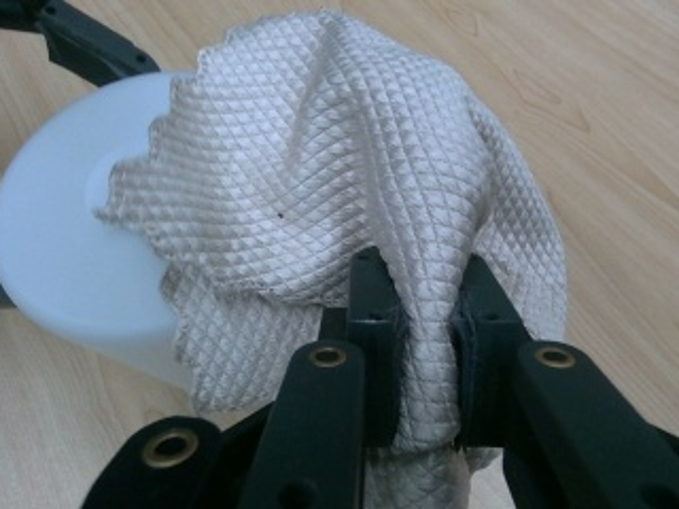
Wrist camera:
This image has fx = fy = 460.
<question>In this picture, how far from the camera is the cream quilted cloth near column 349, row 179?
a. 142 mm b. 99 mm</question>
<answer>b</answer>
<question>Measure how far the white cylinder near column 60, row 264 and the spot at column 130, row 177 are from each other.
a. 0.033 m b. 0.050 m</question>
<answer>a</answer>
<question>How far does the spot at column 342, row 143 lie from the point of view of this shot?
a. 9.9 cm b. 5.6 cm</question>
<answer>a</answer>
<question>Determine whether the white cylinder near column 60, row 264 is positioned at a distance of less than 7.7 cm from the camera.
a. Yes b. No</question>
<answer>b</answer>
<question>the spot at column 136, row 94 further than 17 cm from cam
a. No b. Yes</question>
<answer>a</answer>
